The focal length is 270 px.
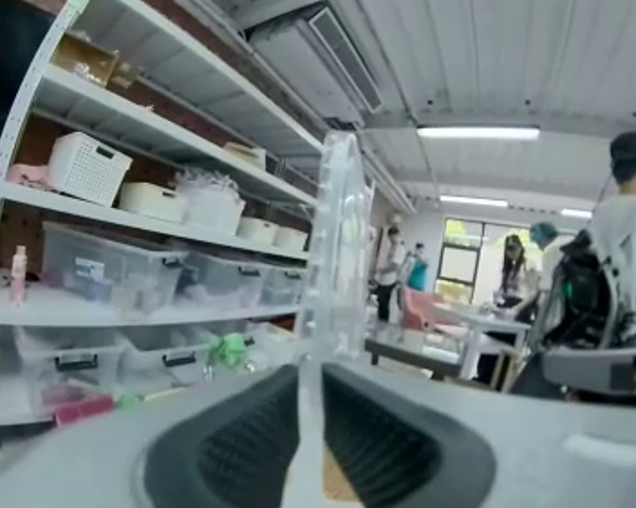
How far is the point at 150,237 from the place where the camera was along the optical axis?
1571 mm

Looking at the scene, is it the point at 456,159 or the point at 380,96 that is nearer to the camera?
the point at 380,96

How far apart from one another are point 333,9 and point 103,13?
5.406 ft

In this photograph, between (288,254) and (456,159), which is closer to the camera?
(288,254)

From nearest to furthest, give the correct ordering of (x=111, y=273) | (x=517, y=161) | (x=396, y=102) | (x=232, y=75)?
1. (x=111, y=273)
2. (x=232, y=75)
3. (x=396, y=102)
4. (x=517, y=161)

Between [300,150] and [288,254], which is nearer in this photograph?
[288,254]

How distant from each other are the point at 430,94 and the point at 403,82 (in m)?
0.400

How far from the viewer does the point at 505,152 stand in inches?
126.27

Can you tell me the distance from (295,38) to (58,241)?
77.68 inches

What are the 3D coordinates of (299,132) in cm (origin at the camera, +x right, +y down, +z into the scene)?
(-12.4, -82.7, 174.9)

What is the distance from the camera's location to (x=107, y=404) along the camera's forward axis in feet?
2.966

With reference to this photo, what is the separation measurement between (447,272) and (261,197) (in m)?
4.385

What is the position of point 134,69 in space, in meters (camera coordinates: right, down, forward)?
(-0.736, -0.740, 0.823)

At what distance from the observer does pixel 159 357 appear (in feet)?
3.423

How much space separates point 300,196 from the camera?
6.233 feet

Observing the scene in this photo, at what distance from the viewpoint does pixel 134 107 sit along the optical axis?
83.1 centimetres

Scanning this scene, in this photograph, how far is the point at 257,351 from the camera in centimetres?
153.2

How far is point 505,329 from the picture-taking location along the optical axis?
75.50 inches

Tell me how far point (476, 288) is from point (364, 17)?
5062mm

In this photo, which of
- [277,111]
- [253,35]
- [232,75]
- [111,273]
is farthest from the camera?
[253,35]

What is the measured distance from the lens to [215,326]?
1.638m

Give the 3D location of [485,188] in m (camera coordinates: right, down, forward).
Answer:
(2.801, -1.048, 4.122)

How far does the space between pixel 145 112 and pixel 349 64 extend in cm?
172.8
